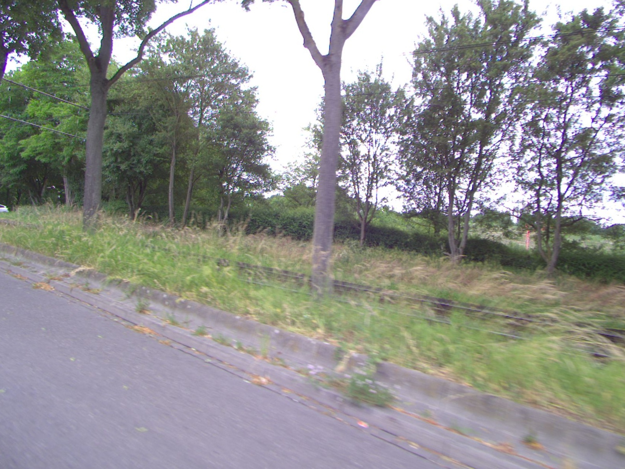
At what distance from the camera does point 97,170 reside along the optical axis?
11099 mm

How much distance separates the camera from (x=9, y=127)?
3734 cm

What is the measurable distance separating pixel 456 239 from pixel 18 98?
4204 cm

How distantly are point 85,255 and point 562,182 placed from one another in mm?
17856

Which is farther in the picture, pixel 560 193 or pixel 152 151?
pixel 152 151

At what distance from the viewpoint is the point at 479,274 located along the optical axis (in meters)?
16.4

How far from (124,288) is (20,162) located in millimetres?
42743

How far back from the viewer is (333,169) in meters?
6.73

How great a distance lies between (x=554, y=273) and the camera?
1621cm

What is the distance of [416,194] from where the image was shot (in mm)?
19882

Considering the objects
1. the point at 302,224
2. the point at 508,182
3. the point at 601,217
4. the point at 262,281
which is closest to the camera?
the point at 262,281

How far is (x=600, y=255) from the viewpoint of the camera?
1707cm

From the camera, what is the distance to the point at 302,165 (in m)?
30.0

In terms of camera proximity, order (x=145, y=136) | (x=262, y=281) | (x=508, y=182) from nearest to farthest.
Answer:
(x=262, y=281) → (x=508, y=182) → (x=145, y=136)

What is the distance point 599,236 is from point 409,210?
30.8 feet

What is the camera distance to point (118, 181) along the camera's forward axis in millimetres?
28251

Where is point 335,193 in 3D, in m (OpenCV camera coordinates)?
(0.41, -0.69, 6.82)

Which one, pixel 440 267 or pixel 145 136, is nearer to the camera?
pixel 440 267

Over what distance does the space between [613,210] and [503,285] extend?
8.06 m

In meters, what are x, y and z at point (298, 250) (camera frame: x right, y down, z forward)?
(-0.75, 0.87, 21.58)

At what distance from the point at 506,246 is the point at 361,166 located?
27.7 ft

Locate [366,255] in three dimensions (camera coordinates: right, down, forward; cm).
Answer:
(291, 108, 2025)

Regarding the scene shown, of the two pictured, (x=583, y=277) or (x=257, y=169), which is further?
(x=257, y=169)
